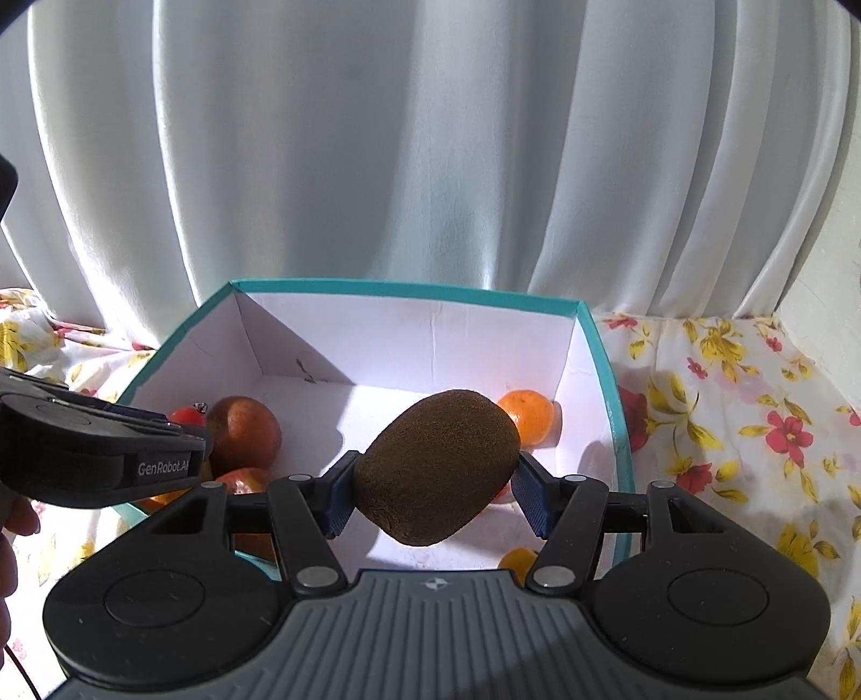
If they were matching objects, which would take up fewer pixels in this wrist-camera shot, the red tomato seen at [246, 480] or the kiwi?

the red tomato

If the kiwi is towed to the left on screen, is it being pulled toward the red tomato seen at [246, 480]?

yes

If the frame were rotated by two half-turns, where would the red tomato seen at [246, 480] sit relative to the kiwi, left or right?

left

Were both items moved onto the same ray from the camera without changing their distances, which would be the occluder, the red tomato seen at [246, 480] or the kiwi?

the kiwi

